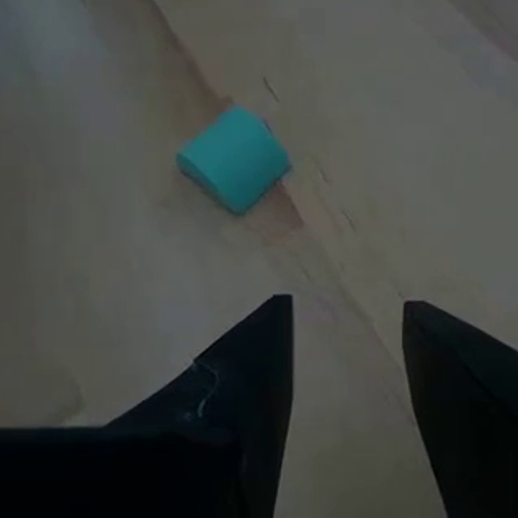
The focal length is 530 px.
Could a parallel gripper set to 0.7 inches close around the light blue block at (231, 159)? Yes or no? no
